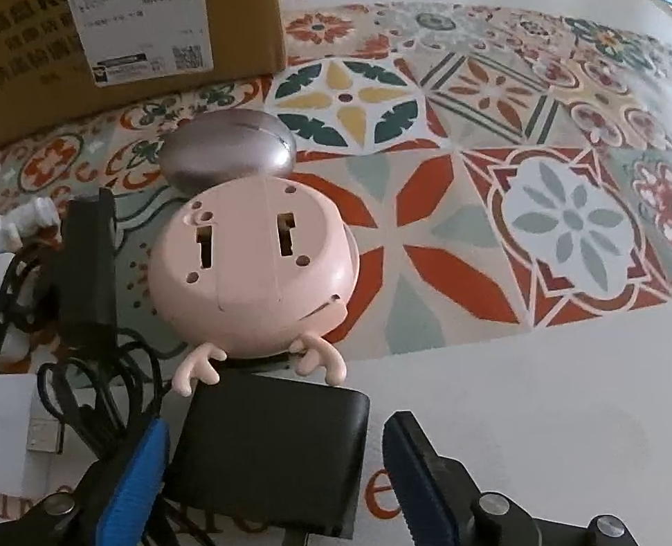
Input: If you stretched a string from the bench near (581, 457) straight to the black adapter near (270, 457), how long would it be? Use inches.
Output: 4.3 in
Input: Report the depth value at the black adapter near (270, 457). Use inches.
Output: 4.0 in
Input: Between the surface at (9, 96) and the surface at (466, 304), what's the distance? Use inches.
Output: 11.5 in
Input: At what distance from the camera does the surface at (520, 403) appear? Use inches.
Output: 5.4 in
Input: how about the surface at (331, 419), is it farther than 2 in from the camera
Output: Yep
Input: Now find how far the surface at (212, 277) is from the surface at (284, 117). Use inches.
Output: 5.0 in
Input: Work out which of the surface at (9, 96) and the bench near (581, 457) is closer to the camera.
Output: The bench near (581, 457)
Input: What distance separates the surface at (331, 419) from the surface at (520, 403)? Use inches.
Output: 2.9 in
